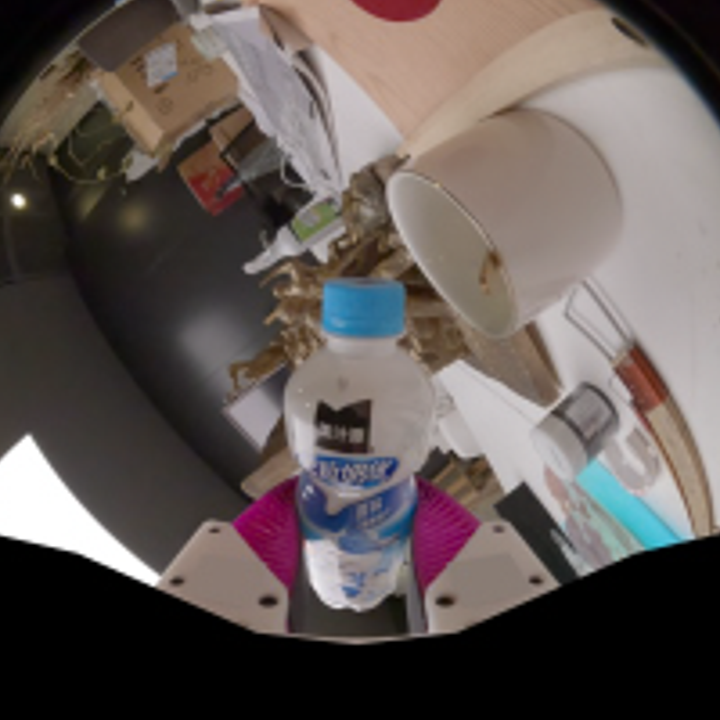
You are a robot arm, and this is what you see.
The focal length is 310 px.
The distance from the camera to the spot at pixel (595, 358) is 17 centimetres.
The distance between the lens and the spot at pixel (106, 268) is 195 centimetres.
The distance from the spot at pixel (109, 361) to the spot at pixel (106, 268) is 82 centimetres.
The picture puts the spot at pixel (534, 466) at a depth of 50 centimetres.
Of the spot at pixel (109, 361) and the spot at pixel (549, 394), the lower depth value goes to the spot at pixel (549, 394).
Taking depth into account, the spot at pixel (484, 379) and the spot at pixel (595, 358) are 34 centimetres apart.
